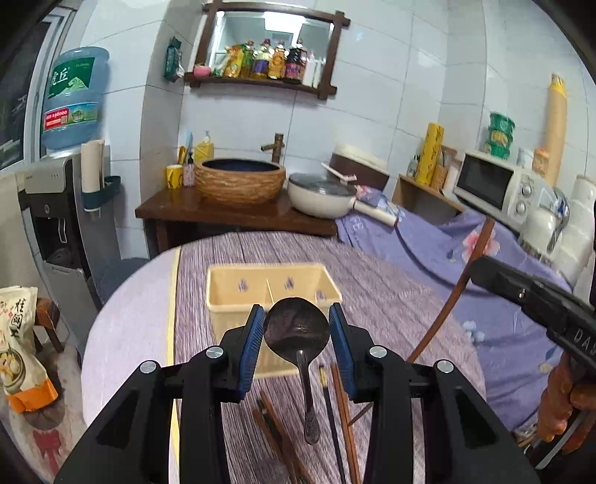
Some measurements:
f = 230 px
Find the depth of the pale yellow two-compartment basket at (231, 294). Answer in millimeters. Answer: The pale yellow two-compartment basket at (231, 294) sits about 275 mm away.
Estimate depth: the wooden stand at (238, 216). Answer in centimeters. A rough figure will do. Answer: It's 79 cm away.
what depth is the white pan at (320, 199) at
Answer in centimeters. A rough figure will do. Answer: 81 cm or so.
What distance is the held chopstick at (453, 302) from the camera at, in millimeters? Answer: Around 123 mm.
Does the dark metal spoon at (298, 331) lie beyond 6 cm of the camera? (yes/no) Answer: Yes
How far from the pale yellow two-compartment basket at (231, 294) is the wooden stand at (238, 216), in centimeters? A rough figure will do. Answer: 55 cm
